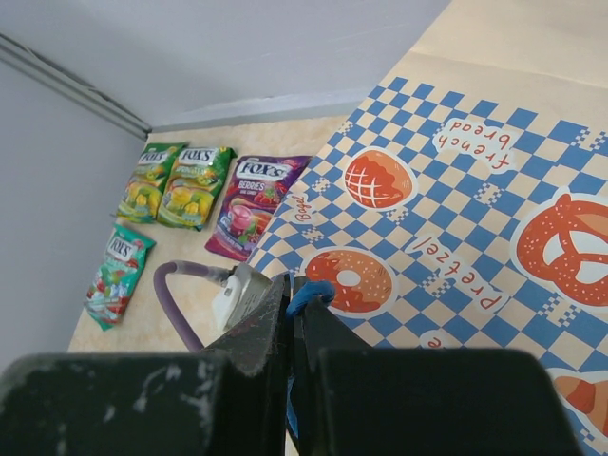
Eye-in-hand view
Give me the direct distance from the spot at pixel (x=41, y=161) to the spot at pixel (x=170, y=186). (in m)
0.285
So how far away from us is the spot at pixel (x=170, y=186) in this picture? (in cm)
63.9
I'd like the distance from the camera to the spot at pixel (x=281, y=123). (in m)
0.573
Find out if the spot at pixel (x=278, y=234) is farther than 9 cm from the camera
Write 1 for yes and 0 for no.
1
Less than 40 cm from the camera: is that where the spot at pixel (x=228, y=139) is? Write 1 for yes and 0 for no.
0
